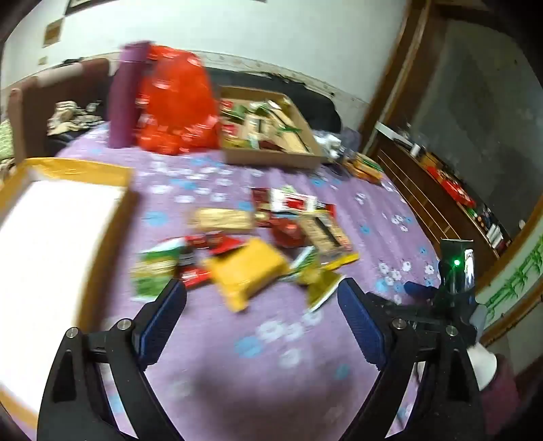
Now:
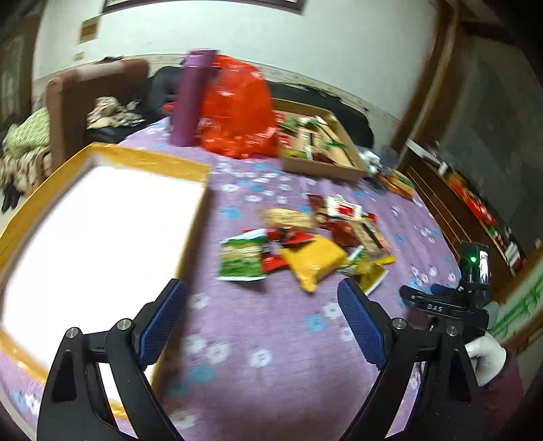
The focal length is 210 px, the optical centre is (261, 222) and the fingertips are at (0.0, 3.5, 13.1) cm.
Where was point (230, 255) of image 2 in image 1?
[139, 273]
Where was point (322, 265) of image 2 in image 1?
[254, 277]
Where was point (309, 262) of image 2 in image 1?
[237, 274]
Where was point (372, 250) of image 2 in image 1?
[325, 250]
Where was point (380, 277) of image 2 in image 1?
[334, 285]
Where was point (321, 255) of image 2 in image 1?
[254, 264]
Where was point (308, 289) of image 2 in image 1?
[235, 308]
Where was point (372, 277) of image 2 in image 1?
[322, 287]
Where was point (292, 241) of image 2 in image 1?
[217, 249]
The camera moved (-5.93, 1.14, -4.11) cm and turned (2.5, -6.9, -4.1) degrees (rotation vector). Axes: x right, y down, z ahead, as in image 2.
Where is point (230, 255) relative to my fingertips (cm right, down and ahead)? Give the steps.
Same point in image 1: (139, 273)
Lens distortion: too large to triangulate
Depth by eye ≈ 21.3 cm
Right of the camera = (x - centre x) * depth / focal length = (230 - 261) * 21.3 / 210 = -3.1 cm
Down from the camera = (y - centre y) * depth / focal length = (255 - 222) * 21.3 / 210 = 3.3 cm
From the fingertips = (right, down, depth) - fingertips = (-3.1, 3.3, 21.3) - (0.0, 3.5, 13.1) = (-3.1, -0.2, 8.2) cm
Between the fingers? no
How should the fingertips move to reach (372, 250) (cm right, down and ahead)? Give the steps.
Same point in image 1: (325, 250)
Lens distortion: too large to triangulate
Depth by eye ≈ 28.8 cm
Right of the camera ≈ 17.0 cm
Down from the camera ≈ 4.3 cm
From the fingertips = (right, down, depth) - fingertips = (17.0, 4.3, 28.8) - (0.0, 3.5, 13.1) = (17.0, 0.8, 15.7) cm
Between the fingers? no
